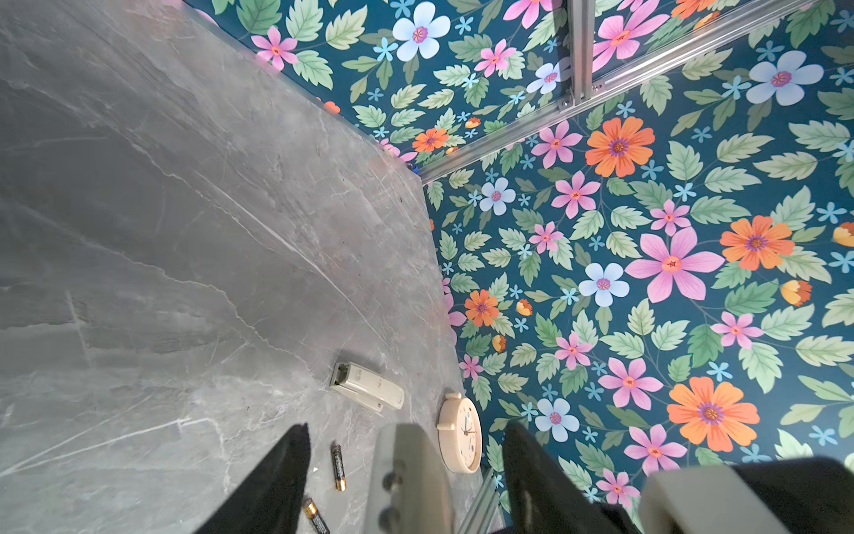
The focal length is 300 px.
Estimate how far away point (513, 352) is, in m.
0.72
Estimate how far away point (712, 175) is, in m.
0.55
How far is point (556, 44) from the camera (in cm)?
51.6
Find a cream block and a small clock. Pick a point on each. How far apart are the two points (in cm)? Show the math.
Cream block: at (367, 386), depth ≈ 37.0 cm
Small clock: at (459, 432), depth ≈ 55.4 cm
Offset in the image plane ≈ 20.7 cm
Depth offset = 55.4 - 37.0 = 18.4 cm
Total distance = √(offset in the image plane² + depth offset²) = √(20.7² + 18.4²) = 27.7 cm
